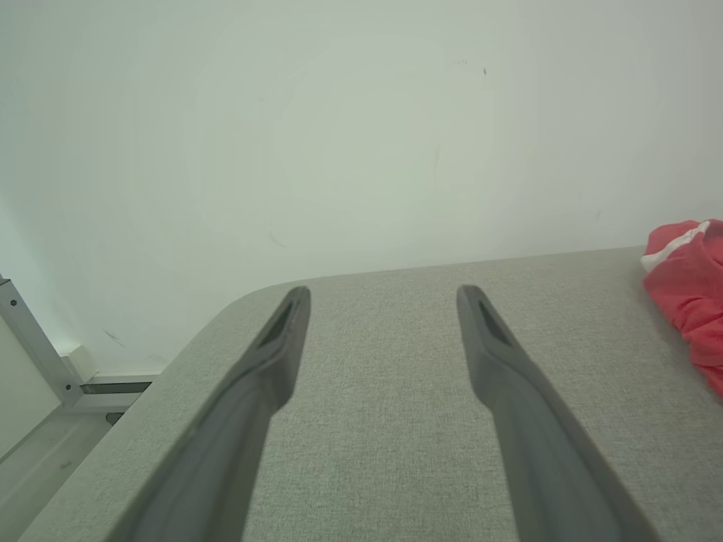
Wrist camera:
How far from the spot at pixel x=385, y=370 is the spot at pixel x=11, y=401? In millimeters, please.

around 998 mm

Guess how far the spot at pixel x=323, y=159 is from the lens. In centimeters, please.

around 66.4 cm

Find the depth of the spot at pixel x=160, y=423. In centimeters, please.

around 33.4 cm

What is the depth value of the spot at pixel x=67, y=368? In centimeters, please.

around 94.3 cm

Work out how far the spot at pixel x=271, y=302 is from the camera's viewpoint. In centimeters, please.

around 51.3 cm

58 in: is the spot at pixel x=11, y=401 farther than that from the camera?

nope

